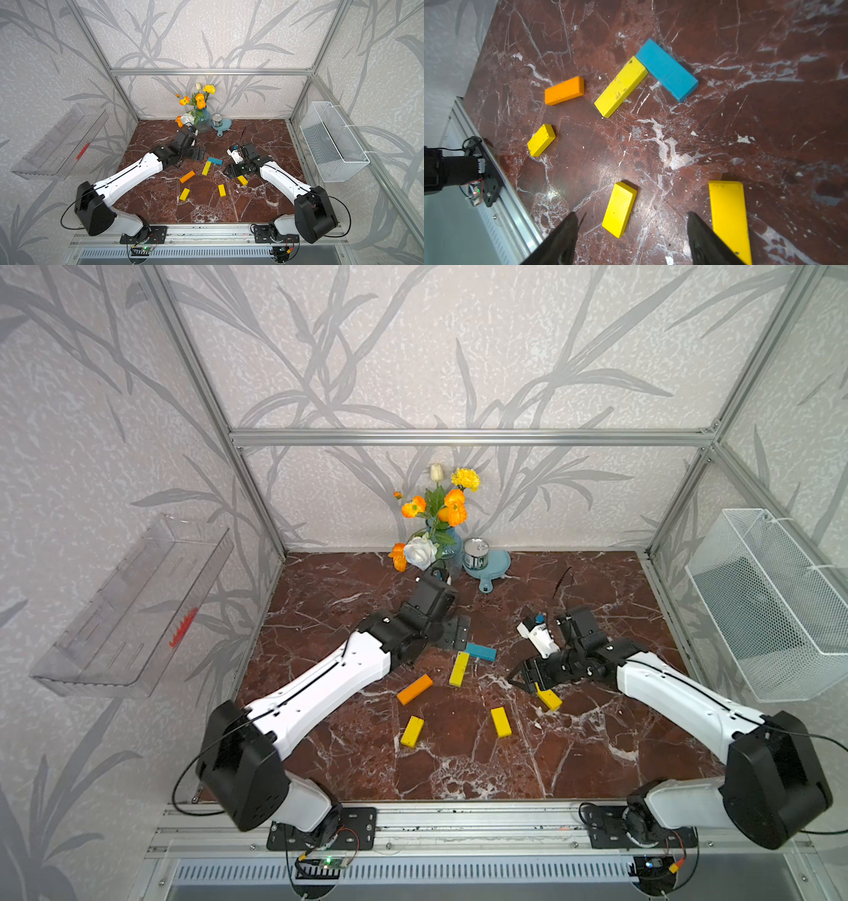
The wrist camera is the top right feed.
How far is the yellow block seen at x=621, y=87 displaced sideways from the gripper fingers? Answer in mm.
It's 16 mm to the left.
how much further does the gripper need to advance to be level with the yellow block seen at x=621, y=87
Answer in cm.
15.8 cm along the approach axis.
